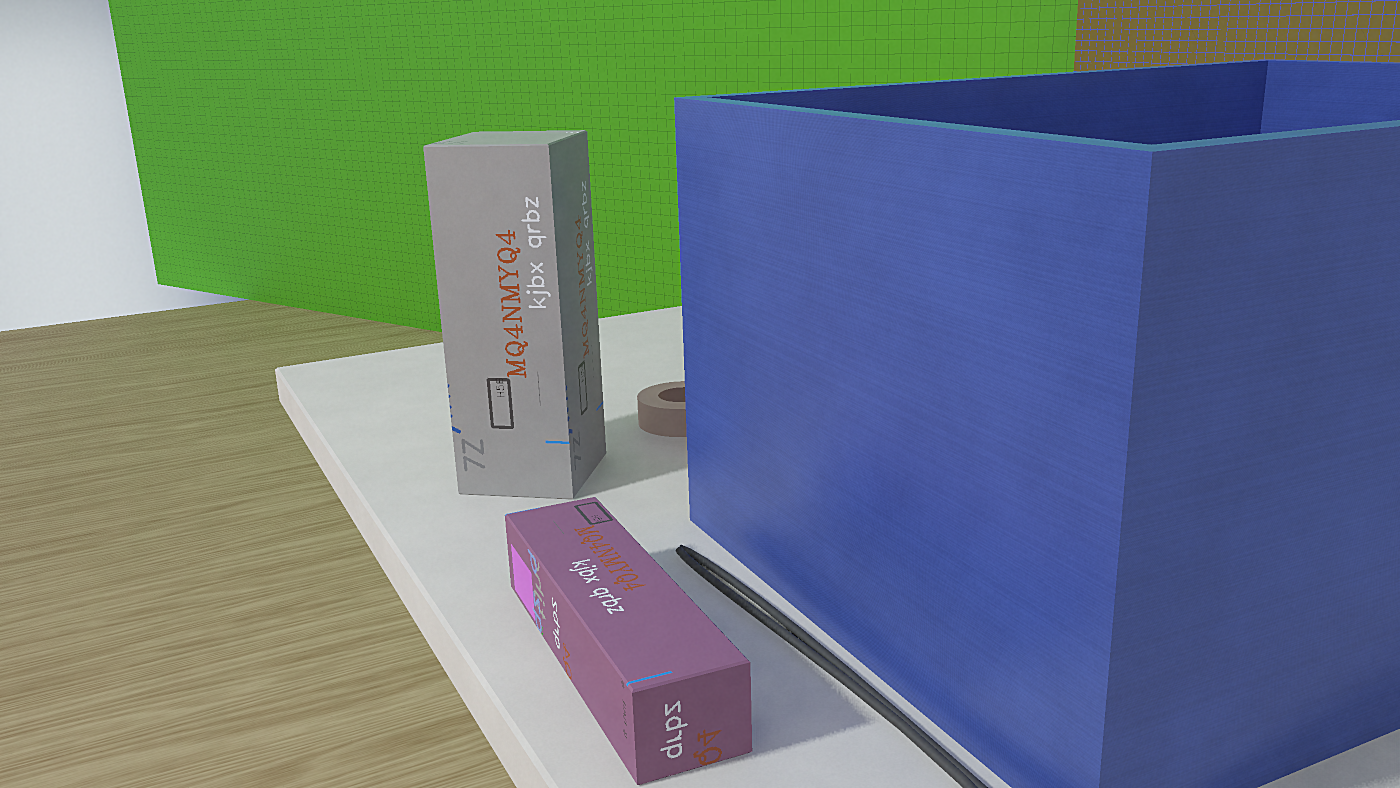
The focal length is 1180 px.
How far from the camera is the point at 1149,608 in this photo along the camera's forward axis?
1.166ft

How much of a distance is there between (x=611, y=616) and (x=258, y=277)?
4552 millimetres

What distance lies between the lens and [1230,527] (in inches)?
14.25

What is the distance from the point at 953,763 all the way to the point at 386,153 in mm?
3921

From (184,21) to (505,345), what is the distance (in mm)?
4466

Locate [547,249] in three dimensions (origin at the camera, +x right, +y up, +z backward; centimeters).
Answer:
(-8.0, 7.6, -62.2)

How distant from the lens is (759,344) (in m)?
0.527

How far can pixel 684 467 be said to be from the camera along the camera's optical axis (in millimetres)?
708

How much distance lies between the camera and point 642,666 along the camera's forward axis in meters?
0.419

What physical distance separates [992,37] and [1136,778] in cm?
263.6

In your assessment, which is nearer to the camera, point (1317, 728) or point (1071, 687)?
point (1071, 687)

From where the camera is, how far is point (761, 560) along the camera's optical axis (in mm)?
561

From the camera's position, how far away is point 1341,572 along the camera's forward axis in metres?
0.393

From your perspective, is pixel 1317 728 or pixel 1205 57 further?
pixel 1205 57

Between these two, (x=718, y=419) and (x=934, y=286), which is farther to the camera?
(x=718, y=419)

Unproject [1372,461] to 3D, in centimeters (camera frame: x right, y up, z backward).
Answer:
(21.8, -2.2, -38.5)

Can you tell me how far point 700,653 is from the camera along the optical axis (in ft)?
1.399
